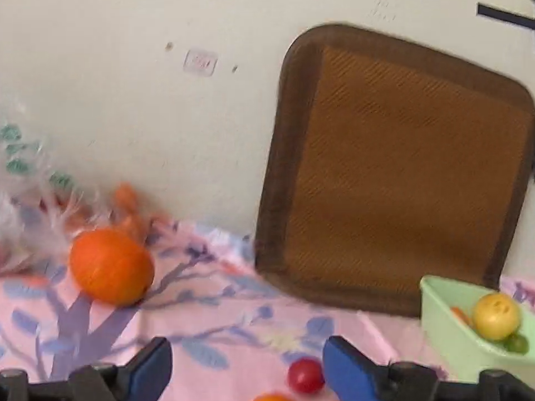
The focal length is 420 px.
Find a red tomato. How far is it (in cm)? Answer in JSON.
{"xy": [304, 375], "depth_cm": 29.0}
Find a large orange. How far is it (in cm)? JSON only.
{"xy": [112, 269], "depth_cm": 31.6}
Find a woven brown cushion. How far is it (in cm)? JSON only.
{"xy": [397, 171], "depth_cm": 48.8}
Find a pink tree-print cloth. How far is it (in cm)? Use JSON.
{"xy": [239, 324], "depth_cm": 36.7}
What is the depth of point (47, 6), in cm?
37.0
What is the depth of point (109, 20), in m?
0.391
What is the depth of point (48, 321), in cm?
28.9
